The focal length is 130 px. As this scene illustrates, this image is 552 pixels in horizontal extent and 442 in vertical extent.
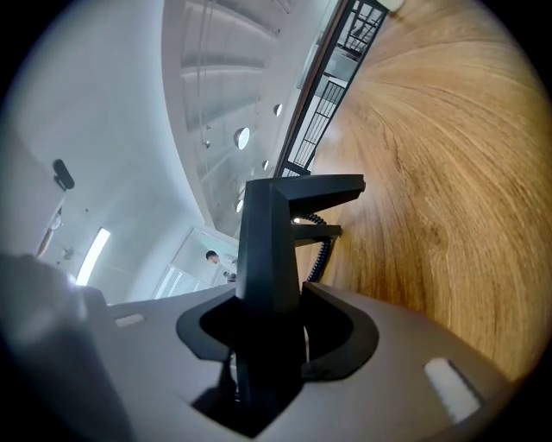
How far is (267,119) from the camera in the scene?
16.494 ft

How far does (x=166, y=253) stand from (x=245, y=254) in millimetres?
3354

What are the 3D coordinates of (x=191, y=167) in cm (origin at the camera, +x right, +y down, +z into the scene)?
(-125.2, -76.7, 164.5)

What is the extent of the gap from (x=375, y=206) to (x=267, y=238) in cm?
13.4

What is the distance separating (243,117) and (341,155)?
207.00 inches

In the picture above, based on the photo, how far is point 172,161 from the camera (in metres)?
1.448

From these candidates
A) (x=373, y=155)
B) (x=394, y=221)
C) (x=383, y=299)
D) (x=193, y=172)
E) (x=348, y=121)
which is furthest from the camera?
(x=193, y=172)

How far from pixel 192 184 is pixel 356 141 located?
223.5 cm

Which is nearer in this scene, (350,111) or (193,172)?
(350,111)

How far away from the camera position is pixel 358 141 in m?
0.228

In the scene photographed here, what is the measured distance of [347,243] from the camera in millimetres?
163

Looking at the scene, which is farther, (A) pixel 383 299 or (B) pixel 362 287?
(B) pixel 362 287

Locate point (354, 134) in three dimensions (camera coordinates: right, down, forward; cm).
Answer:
(19.0, -21.1, 25.9)

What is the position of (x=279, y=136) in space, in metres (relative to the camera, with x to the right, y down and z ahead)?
(0.146, -4.117, 5.808)

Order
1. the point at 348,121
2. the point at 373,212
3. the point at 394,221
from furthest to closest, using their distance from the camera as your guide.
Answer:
the point at 348,121 → the point at 373,212 → the point at 394,221

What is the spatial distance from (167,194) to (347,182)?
321.7 centimetres

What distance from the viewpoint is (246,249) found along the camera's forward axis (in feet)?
0.286

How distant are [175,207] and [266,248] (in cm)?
347.8

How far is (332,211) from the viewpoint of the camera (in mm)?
249

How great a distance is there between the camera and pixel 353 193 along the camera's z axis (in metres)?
0.130

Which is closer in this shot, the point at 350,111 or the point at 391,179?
the point at 391,179

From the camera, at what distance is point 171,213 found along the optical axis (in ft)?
8.295

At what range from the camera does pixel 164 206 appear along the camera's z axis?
225.2 cm
